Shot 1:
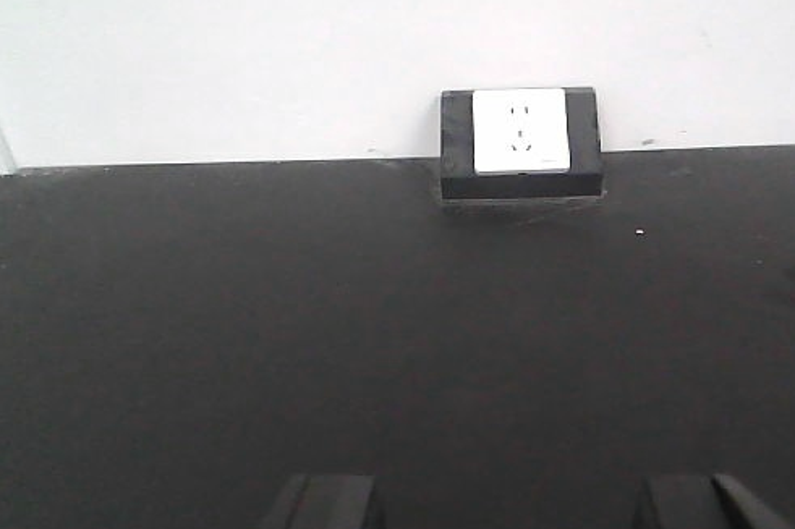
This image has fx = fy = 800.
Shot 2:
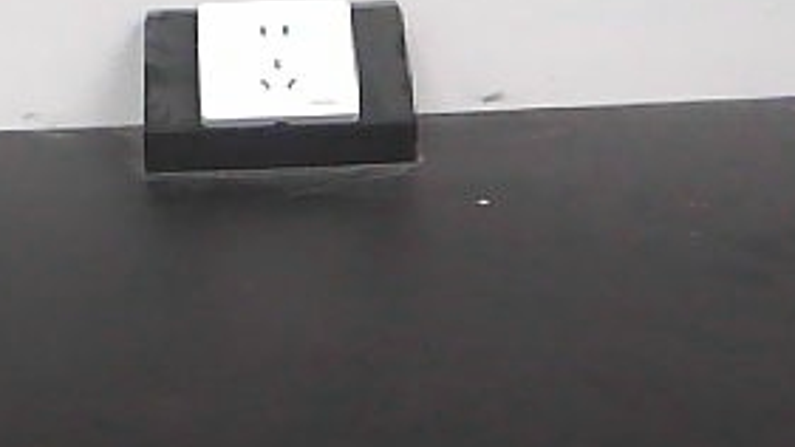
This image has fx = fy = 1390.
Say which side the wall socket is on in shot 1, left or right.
right
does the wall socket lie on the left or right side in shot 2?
left
